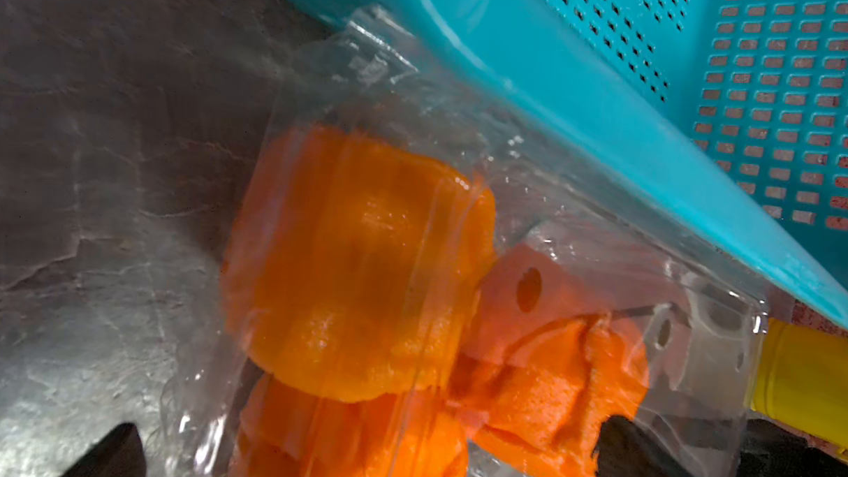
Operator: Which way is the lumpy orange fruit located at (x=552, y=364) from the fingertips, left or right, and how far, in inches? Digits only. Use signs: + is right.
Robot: +2.2
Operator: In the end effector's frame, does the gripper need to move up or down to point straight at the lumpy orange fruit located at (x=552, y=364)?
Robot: down
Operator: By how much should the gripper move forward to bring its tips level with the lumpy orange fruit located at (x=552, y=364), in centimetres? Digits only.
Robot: 4.1
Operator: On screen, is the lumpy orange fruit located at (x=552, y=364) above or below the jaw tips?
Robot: above
